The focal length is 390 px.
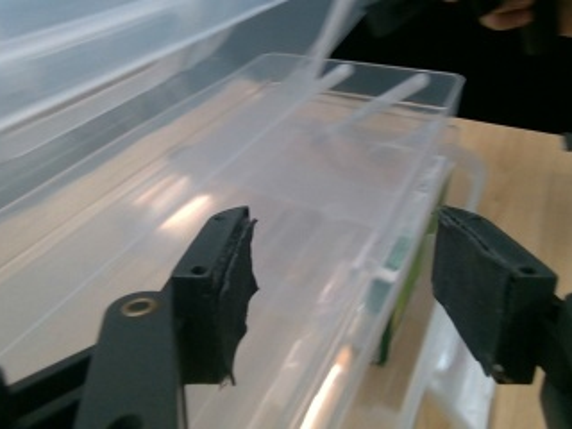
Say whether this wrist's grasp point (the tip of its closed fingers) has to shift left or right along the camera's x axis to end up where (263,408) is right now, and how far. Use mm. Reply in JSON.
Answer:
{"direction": "left", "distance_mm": 30}

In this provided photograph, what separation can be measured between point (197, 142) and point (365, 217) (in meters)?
0.28

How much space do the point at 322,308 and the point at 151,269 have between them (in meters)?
0.17

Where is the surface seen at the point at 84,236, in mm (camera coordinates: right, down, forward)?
(-213, 24, 420)

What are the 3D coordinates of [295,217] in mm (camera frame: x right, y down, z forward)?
(11, 3, 413)

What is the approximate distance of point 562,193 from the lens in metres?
0.40

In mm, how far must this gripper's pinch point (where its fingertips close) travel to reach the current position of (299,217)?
299

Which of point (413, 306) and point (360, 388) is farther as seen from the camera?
point (413, 306)

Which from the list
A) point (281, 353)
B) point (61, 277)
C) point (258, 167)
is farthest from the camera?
point (258, 167)

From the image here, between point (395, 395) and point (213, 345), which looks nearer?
point (213, 345)

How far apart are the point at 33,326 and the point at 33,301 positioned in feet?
0.10

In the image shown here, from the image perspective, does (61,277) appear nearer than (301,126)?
Yes

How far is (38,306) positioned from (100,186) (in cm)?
18.3

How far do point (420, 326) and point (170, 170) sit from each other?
0.36 metres

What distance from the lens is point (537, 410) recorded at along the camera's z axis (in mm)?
243

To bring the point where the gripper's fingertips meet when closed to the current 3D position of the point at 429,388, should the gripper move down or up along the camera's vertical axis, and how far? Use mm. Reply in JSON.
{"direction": "down", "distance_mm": 113}

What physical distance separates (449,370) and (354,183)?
0.775ft

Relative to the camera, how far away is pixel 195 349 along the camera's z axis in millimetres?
74

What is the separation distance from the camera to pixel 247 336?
0.31 m

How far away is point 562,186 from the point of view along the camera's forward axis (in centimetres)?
41.4

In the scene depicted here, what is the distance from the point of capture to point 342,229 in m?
0.39

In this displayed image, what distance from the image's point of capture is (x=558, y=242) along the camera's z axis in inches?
13.87

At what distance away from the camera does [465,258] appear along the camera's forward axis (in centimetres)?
8.4

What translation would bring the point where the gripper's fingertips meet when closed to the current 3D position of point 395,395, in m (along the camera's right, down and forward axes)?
(0.060, 0.116, 0.147)

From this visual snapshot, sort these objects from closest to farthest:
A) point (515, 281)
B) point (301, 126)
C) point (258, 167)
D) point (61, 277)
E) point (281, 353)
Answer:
point (515, 281)
point (281, 353)
point (61, 277)
point (258, 167)
point (301, 126)

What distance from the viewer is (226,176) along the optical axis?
1.590 ft

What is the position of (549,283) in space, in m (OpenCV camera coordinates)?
(0.047, 0.012, 0.067)
